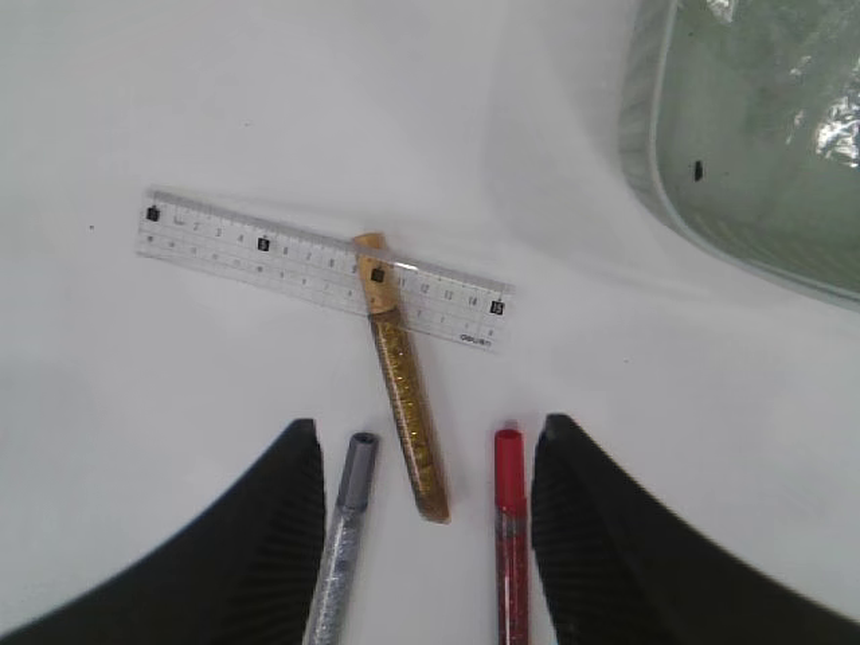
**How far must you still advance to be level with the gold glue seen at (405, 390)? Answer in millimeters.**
135 millimetres.

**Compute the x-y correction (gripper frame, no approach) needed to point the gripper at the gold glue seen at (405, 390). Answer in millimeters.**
Left by 7 millimetres; down by 76 millimetres.

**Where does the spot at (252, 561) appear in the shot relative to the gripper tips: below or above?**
Below.

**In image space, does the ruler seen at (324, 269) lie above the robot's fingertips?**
Yes.

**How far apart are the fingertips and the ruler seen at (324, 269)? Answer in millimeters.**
168 millimetres.

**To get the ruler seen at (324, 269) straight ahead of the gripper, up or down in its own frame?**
Down.

